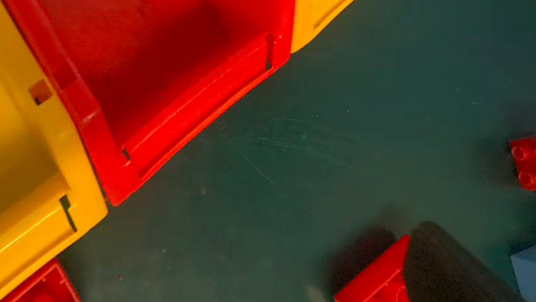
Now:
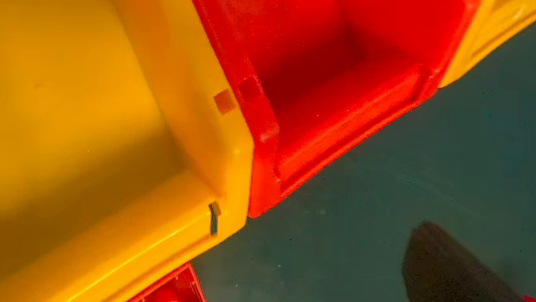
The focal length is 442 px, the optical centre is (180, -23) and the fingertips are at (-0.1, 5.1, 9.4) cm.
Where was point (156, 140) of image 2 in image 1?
[21, 148]
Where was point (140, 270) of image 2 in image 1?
out of view
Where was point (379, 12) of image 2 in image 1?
out of view
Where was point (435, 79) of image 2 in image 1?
[283, 45]
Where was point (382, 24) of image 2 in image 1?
[233, 1]
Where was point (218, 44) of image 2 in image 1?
[30, 38]
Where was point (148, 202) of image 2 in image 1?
[11, 210]
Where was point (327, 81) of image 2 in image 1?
[194, 63]
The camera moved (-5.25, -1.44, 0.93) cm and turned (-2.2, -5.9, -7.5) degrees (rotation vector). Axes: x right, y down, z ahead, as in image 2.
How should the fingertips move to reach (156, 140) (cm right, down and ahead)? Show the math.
Match in image 1: (21, 148)
Lens distortion: small
Corrected for the turn = (21, 148) rotated by (2.2, 5.9, 7.5) degrees = (54, 105)
Disparity in x = 54 - 156 = -102 px
Pixels from centre = 54 - 180 = -126 px
Depth = (focal length × move right - pixels from centre × move ahead) / disparity = (442 × (-5.25) - (-126) × 0.93) / (-102) = (-2320.5 - (-117.18)) / (-102) = -2203.32 / (-102) = 21.6 cm
Right of the camera ≈ -1.2 cm
Down from the camera ≈ 7.4 cm
Offset = (right, down, depth) - fingertips = (-1.2, 7.4, 21.6) - (-0.1, 5.1, 9.4) = (-1.1, 2.3, 12.2) cm
Would the fingertips close on that exact spot? no
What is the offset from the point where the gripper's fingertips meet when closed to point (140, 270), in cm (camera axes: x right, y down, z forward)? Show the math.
Match in image 1: out of view, so can't triangulate
Depth ≈ 17.5 cm
Right of the camera ≈ -1.6 cm
Down from the camera ≈ 10.8 cm
Offset = (right, down, depth) - fingertips = (-1.6, 10.8, 17.5) - (-0.1, 5.1, 9.4) = (-1.5, 5.7, 8.1) cm
Would the fingertips close on that exact spot? no
